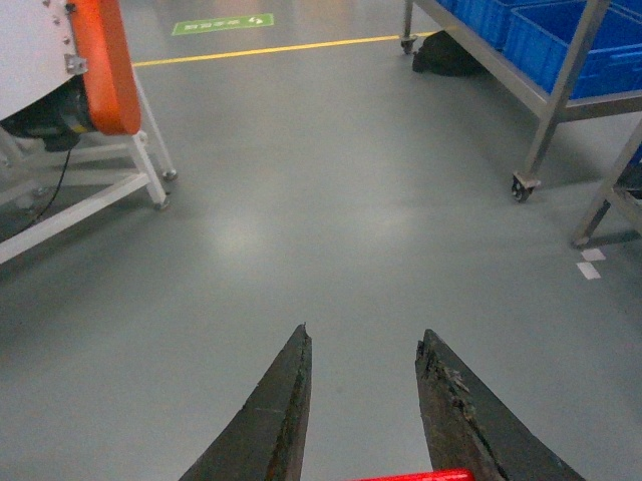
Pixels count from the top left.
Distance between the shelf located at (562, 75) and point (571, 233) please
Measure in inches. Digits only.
21.2
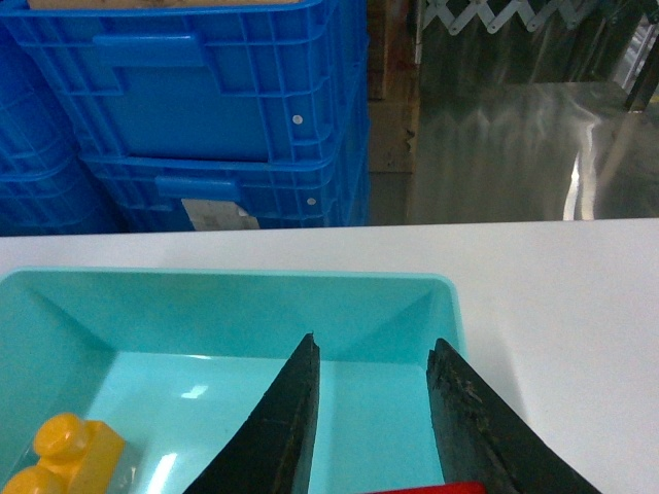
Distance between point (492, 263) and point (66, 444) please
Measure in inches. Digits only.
14.6
